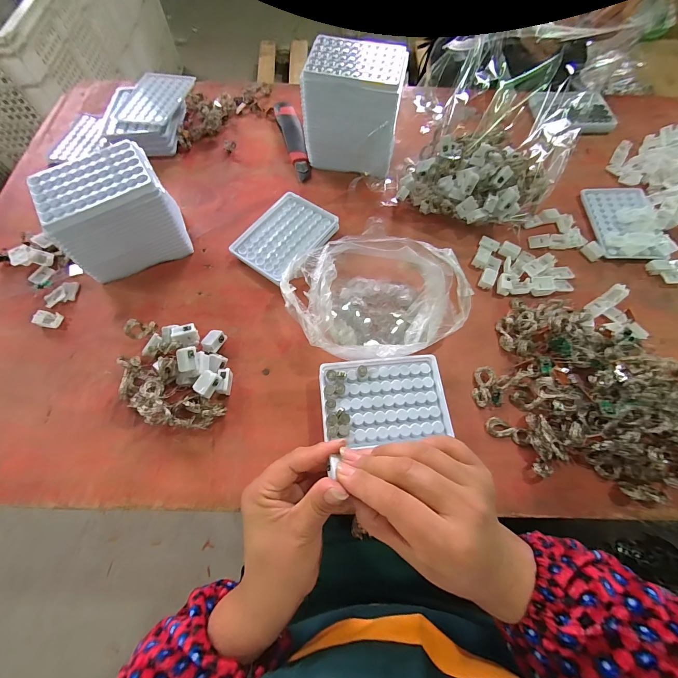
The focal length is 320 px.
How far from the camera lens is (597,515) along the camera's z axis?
0.324m

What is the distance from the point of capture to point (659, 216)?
1.520ft

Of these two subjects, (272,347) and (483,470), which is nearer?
(483,470)

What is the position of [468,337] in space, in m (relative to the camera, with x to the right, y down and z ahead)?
(0.164, -0.002, 0.408)

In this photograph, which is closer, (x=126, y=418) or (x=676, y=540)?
(x=126, y=418)

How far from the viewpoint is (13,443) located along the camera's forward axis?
0.350 metres

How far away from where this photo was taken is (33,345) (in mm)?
388

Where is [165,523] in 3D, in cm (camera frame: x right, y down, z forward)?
(-42.0, 44.6, 77.5)

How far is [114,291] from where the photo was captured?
1.405 feet

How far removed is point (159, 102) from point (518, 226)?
0.591 meters

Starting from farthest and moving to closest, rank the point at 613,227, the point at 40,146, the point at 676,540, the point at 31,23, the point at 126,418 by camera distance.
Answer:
the point at 31,23, the point at 676,540, the point at 40,146, the point at 613,227, the point at 126,418

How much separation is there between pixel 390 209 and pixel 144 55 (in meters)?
1.264

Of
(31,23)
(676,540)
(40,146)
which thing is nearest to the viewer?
(40,146)

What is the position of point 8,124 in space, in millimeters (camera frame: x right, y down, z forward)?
(-827, -536, 801)

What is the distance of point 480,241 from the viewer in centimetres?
46.4

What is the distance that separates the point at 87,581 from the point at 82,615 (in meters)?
0.061

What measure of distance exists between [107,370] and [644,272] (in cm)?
72.0

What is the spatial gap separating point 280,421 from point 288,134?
47.4 centimetres

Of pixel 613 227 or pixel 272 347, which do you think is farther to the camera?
pixel 613 227

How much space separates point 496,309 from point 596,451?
0.192m

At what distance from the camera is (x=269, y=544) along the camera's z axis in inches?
9.06

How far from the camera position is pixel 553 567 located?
222mm

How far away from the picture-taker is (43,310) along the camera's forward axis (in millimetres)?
401
